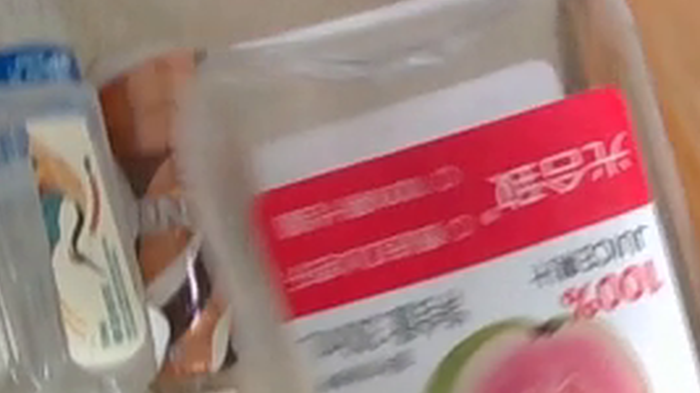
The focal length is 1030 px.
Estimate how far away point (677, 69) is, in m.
0.321
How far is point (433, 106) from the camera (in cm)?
13.5
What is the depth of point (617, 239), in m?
0.138
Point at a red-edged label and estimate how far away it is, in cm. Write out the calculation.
Location: (418, 213)
Edge pixels: (274, 258), (632, 147)
Size in pixels = √((632 − 274)² + (258 − 147)²) = 375 px
Real size ≈ 5.0 cm
Depth = focal length × real size / size in pixels = 1030 × 5.0 / 375 = 13.7 cm
